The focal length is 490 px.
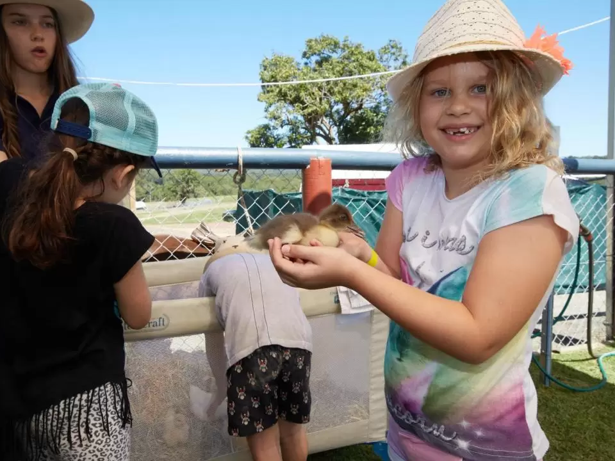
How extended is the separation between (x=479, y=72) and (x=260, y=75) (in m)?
27.5

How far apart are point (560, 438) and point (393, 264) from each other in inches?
86.7

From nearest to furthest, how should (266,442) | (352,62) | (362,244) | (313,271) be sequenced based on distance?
1. (313,271)
2. (362,244)
3. (266,442)
4. (352,62)

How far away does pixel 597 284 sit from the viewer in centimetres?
606

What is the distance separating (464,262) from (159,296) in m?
1.95

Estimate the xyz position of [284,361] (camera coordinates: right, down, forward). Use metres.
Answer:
(-0.11, 0.59, 2.22)

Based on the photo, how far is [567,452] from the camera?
2.83 m

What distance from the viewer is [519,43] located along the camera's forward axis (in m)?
1.20

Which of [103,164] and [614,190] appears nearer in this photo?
[103,164]

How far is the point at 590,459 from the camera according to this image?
2.78 meters

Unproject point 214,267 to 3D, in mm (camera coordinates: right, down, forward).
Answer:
(-445, 179, 2345)

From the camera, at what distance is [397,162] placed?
9.36 ft

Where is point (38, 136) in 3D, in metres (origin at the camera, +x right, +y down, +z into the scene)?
(-1.12, -0.39, 2.03)

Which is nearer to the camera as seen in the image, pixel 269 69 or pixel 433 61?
pixel 433 61

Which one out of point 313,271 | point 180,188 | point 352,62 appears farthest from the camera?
point 352,62

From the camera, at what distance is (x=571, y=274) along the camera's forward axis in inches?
258

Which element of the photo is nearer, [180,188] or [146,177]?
[146,177]

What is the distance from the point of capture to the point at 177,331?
1.94 m

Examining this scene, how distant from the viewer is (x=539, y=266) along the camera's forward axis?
1011 mm

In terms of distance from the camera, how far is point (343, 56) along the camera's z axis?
89.5ft

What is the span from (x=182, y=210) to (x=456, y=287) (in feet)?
7.65

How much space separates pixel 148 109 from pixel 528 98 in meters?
1.19

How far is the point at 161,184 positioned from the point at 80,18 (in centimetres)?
88
